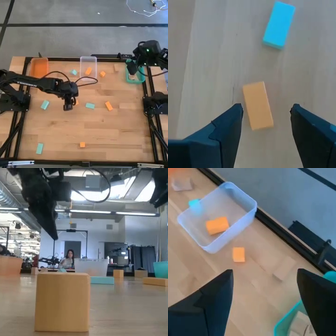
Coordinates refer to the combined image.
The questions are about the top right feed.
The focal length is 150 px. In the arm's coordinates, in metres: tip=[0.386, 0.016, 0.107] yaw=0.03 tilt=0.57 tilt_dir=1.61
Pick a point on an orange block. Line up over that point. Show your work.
Orange block: at (257, 106)
Spot straight below the gripper: (260, 115)
Error right in the image ≈ -0.004 m
Error up in the image ≈ 0.012 m
Image right, in the arm's axes = (cos(yaw), sin(yaw)) = (cos(0.03), sin(0.03)) = (1.000, 0.030)
Image up, in the arm's axes = (-sin(yaw), cos(yaw)) = (-0.030, 1.000)
Move = error right × image right + error up × image up = -0.004 × (1.000, 0.030) + 0.012 × (-0.030, 1.000) = (-0.004, 0.012) m
New position = tip + move = (0.386, 0.016) + (-0.004, 0.012) = (0.382, 0.028) m
Length of the move = √((-0.004)² + 0.012²) = 0.013 m
Lined up already (within 0.02 m)? 0.013 < 0.02, so yes
